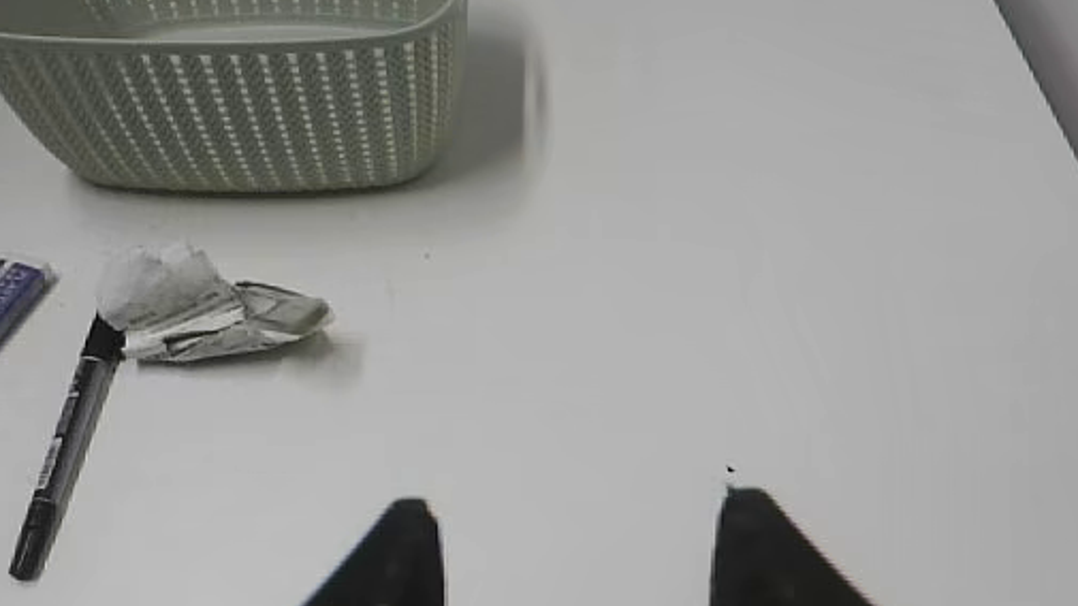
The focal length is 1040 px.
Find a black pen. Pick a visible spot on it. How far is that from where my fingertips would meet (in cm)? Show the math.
Where the fingertips would meet: pixel (583, 578), depth ≈ 12.1 cm
Black pen: pixel (103, 346), depth ≈ 40.7 cm
Ahead = object depth − fingertip depth = 40.7 − 12.1 = 28.6 cm
Right of the fingertips ≈ -18.8 cm
Down from the fingertips ≈ -3.0 cm
Total distance = √(ahead² + right² + down²) = √(28.6² + (-18.8)² + (-3.0)²) = 34.4 cm
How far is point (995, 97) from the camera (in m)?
0.51
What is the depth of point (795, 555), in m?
0.10
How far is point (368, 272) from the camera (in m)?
0.44
